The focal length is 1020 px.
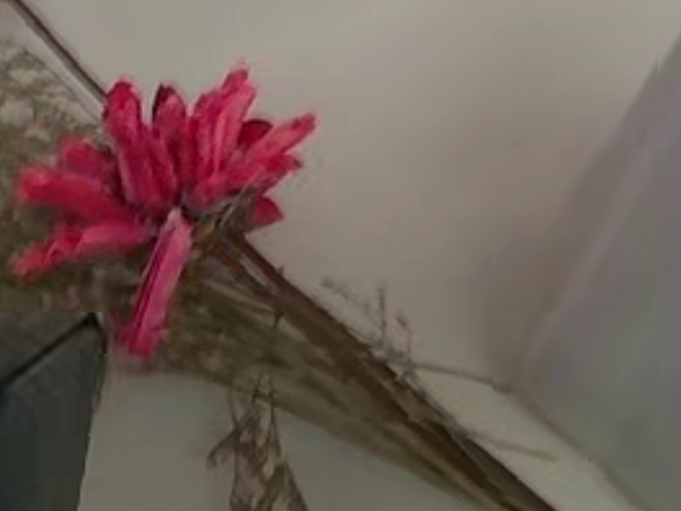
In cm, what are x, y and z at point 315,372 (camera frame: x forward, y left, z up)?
(22.0, 0.6, -2.6)

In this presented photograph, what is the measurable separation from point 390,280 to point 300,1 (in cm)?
8.4

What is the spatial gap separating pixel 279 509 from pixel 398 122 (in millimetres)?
98

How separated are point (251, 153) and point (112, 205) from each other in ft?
0.09

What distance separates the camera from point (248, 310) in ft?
0.73

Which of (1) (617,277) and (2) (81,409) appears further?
(1) (617,277)

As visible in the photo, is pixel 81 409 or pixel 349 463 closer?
pixel 81 409

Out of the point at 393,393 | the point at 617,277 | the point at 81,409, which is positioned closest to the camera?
the point at 81,409

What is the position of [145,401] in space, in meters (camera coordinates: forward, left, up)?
(0.223, 0.043, -0.032)

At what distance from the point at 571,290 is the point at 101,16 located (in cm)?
14.7

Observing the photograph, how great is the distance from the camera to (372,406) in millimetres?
215

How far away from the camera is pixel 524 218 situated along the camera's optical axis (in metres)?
0.24

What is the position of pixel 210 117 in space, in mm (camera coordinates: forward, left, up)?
(190, 24, 26)

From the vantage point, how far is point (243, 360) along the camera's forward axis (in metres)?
0.22

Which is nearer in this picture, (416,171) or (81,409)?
(81,409)

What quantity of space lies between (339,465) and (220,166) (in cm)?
7.0

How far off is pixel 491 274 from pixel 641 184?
7.7 centimetres

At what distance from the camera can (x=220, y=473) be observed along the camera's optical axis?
0.708 ft

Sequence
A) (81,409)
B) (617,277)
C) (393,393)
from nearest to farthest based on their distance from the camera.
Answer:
(81,409)
(617,277)
(393,393)

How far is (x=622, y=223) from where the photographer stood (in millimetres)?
166

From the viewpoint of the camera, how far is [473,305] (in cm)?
22.9

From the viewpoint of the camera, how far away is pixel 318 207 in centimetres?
24.1

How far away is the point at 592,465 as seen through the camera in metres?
0.21
